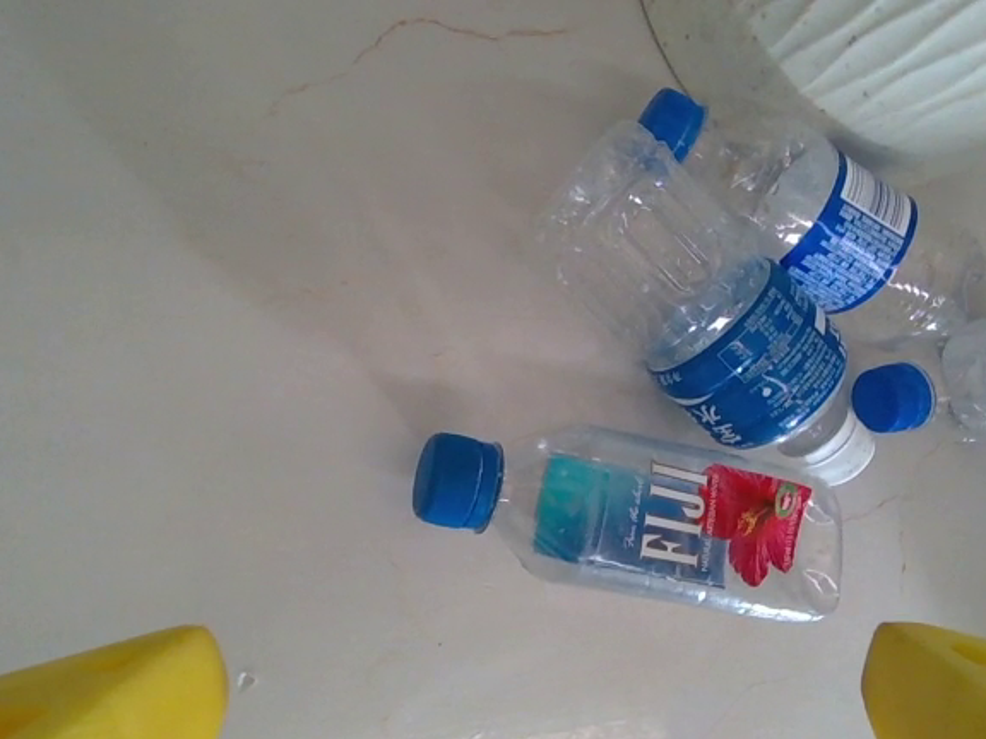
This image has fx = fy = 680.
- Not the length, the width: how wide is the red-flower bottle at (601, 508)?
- 5 cm
